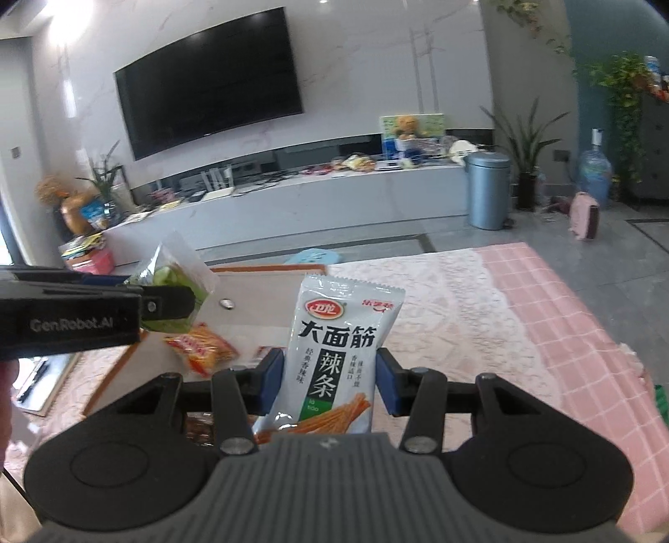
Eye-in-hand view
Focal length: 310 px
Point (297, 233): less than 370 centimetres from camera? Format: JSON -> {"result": true}
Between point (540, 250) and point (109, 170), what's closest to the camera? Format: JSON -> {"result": "point (540, 250)"}
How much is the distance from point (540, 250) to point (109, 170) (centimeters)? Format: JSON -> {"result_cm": 273}
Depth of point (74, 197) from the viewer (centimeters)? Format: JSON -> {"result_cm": 170}
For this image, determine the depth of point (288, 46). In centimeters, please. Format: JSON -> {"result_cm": 134}
